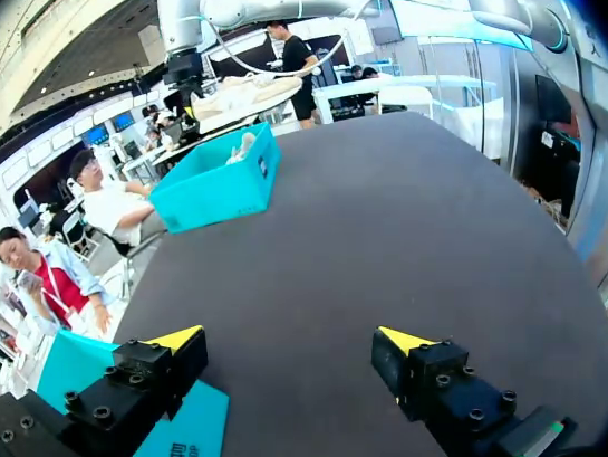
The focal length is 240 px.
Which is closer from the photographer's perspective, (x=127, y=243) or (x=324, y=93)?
(x=127, y=243)

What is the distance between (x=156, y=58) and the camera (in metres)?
4.911

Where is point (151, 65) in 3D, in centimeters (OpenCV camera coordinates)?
(-471.7, -532.1, 497.3)

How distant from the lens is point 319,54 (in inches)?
110.72

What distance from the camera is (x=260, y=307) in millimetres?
345

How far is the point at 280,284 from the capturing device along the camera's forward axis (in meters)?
0.373

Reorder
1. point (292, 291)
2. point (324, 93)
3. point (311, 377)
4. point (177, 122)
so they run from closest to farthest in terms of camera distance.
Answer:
point (311, 377), point (292, 291), point (324, 93), point (177, 122)

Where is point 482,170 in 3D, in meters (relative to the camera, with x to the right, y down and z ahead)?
(0.462, -0.156, 0.469)

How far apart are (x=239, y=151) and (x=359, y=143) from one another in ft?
1.286

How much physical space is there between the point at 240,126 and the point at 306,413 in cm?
216.5

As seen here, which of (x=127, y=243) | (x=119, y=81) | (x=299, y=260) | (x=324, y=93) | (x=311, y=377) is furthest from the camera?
(x=119, y=81)

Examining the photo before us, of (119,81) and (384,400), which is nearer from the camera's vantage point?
(384,400)

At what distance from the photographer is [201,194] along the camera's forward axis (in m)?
0.524

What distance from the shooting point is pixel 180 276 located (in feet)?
1.485

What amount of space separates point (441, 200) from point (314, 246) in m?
0.281

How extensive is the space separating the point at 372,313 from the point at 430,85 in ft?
7.232

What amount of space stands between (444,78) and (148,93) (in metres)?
7.892

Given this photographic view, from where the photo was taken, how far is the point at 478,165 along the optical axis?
48.8 centimetres

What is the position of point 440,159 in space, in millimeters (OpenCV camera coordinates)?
(375, -193, 553)

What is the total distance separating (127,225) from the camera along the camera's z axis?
120.9 cm

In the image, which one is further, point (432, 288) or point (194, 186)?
point (194, 186)

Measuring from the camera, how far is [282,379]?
0.816 feet

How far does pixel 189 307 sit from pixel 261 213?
0.273 m
